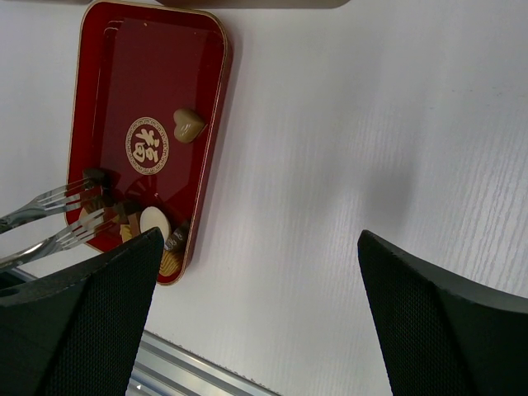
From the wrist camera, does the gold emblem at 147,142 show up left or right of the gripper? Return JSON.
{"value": "left"}
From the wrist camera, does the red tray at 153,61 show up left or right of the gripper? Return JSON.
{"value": "left"}
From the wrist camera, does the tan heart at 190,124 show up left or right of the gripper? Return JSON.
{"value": "left"}
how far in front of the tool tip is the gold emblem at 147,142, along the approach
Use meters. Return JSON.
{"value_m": 0.158}
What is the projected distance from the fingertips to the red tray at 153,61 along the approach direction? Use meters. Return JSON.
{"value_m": 0.205}
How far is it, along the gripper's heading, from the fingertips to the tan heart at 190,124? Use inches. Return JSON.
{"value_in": 5.7}
